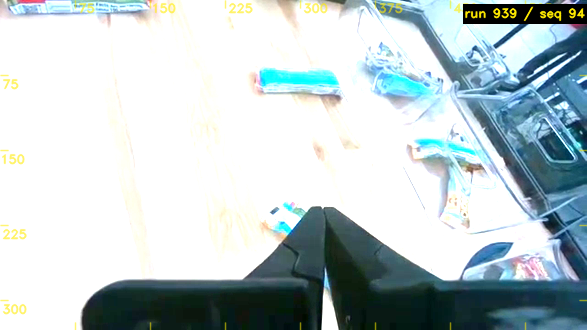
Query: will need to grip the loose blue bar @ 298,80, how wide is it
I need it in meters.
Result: 0.03 m wide.
